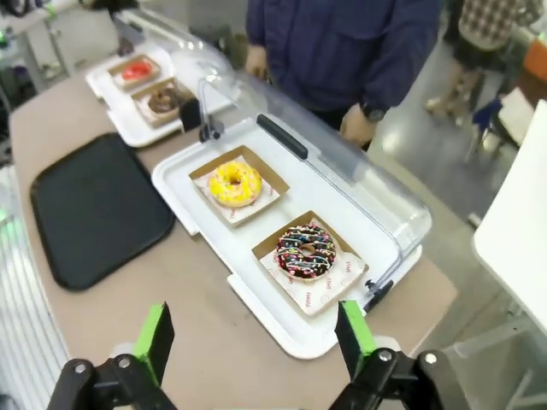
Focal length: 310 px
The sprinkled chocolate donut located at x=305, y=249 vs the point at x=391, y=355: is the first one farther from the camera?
yes
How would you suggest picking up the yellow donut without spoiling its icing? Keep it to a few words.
Lift it gently by its box
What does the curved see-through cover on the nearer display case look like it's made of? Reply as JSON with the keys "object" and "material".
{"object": "see-through cover", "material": "clear plastic"}
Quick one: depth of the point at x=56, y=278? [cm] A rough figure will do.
44
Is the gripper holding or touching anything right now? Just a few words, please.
No, nothing
